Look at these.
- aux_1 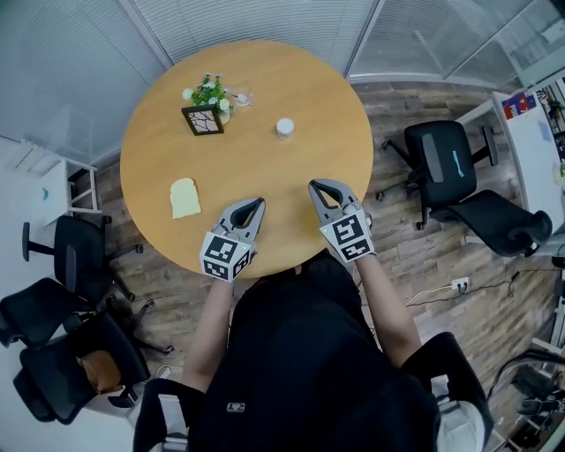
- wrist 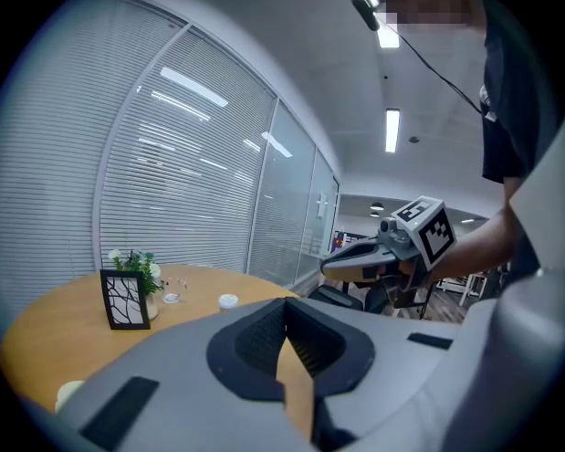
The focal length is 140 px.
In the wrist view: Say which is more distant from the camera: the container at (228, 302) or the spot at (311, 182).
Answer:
spot at (311, 182)
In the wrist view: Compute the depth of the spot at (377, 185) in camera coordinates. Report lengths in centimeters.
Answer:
327
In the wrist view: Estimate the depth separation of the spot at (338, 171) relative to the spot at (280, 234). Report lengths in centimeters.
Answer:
169
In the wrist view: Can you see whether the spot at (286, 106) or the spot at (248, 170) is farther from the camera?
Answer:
spot at (286, 106)
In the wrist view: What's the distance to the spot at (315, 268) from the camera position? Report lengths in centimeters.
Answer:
297
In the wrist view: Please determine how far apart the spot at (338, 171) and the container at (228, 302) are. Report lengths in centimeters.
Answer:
379
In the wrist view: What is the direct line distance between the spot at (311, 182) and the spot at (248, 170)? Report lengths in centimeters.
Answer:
131
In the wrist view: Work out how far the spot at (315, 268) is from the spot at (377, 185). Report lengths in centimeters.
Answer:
280
